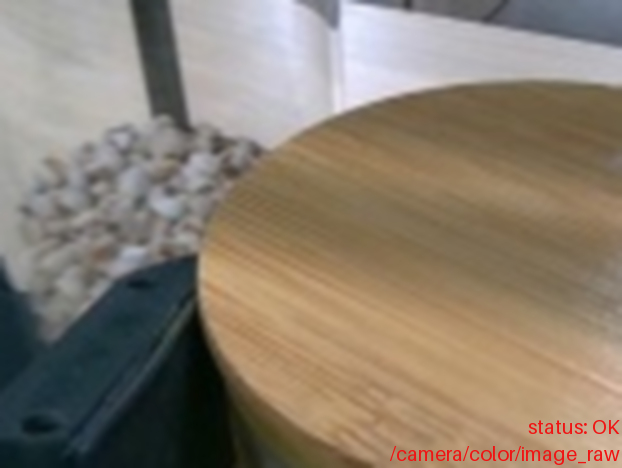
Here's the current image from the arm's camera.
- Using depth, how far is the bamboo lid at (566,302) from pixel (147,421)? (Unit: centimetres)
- Approx. 3.5 cm
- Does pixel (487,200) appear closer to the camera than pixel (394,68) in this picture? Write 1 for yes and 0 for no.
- 1
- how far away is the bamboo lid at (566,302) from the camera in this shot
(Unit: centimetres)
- Approx. 7.9 cm
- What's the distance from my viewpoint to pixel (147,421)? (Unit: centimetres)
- Approx. 7.8 cm
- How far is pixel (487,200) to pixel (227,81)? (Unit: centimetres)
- Approx. 6.0 cm
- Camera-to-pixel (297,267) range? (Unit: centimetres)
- Approx. 8.7 cm
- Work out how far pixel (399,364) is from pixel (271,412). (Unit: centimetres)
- Approx. 1.0 cm
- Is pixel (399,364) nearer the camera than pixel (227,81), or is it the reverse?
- Pixel (399,364)
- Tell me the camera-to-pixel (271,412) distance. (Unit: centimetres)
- Approx. 7.4 cm
